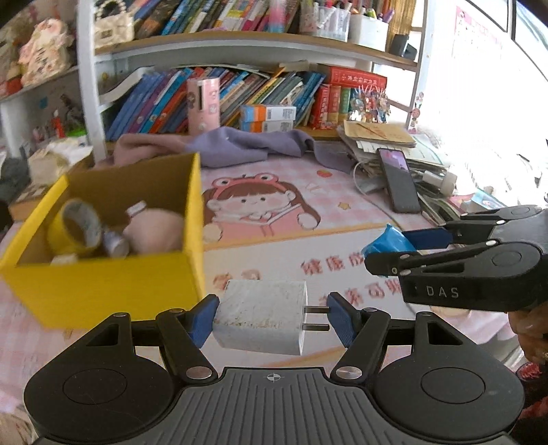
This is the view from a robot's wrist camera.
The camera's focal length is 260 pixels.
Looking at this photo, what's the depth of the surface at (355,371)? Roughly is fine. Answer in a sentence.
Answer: In camera coordinates, the surface at (355,371) has a depth of 0.06 m.
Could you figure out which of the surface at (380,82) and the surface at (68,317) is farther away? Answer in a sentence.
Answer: Measured from the camera, the farther of the surface at (380,82) and the surface at (68,317) is the surface at (380,82).
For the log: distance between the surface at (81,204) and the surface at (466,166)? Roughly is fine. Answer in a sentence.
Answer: The distance of the surface at (81,204) from the surface at (466,166) is about 1.33 m.
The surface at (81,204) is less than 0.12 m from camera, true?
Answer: no
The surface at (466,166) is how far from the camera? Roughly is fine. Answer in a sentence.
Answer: The surface at (466,166) appears at a camera distance of 0.89 m.
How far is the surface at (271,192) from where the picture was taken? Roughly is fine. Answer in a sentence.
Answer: Measured from the camera, the surface at (271,192) is 0.49 m away.
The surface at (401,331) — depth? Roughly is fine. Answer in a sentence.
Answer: Relative to the camera, the surface at (401,331) sits at a depth of 0.08 m.
